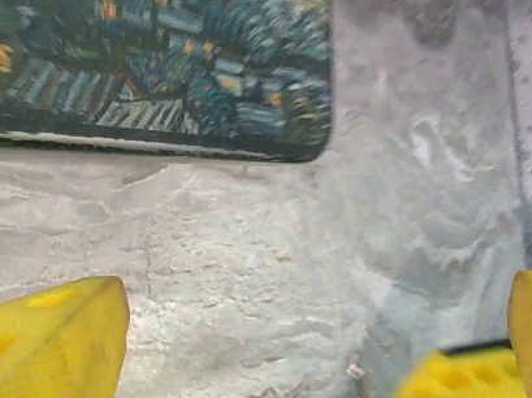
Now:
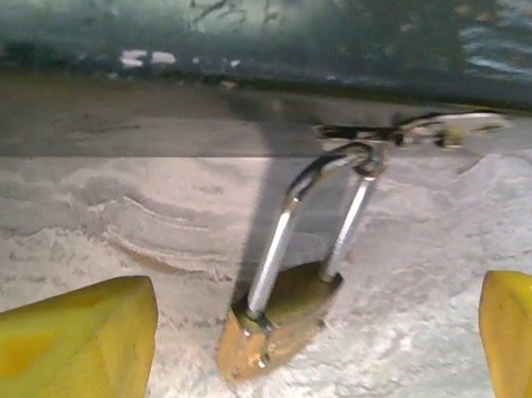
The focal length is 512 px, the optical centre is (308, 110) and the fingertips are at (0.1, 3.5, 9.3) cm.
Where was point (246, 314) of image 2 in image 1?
out of view
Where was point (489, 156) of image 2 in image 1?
[175, 166]
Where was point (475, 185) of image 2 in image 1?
[148, 196]
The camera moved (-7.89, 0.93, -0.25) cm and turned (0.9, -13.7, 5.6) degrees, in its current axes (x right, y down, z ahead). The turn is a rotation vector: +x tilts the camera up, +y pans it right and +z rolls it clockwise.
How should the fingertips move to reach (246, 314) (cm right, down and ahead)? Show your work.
Same point in image 1: out of view, so can't triangulate
Depth ≈ 11.3 cm
Right of the camera = (x − centre x) × depth / focal length = (246 − 308) × 11.3 / 512 = -1.4 cm
Down from the camera = (y − centre y) × depth / focal length = (314 − 110) × 11.3 / 512 = 4.5 cm
From the fingertips = (right, down, depth) − fingertips = (-1.4, 4.5, 11.3) − (0.1, 3.5, 9.3) = (-1.5, 1.0, 2.0) cm
Between the fingers? maybe
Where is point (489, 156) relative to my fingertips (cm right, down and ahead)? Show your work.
Same point in image 1: (175, 166)
Lens distortion: small
Without the rotation = (175, 166) rotated by (-0.9, 13.7, -5.6) degrees = (306, 179)
Disparity in x = 306 − 489 = -183 px
Pixels from centre = 306 − 308 = -2 px
Depth = (focal length × move right − pixels from centre × move ahead) / disparity = (512 × (-7.89) − (-2) × (-0.25)) / (-183) = (-4039.68 − 0.5) / (-183) = -4040.18 / (-183) = 22.1 cm
Right of the camera = (x − centre x) × depth / focal length = (489 − 308) × 22.1 / 512 = 7.8 cm
Down from the camera = (y − centre y) × depth / focal length = (156 − 110) × 22.1 / 512 = 2.0 cm
From the fingertips = (right, down, depth) − fingertips = (7.8, 2.0, 22.1) − (0.1, 3.5, 9.3) = (7.7, -1.5, 12.8) cm
Between the fingers? no
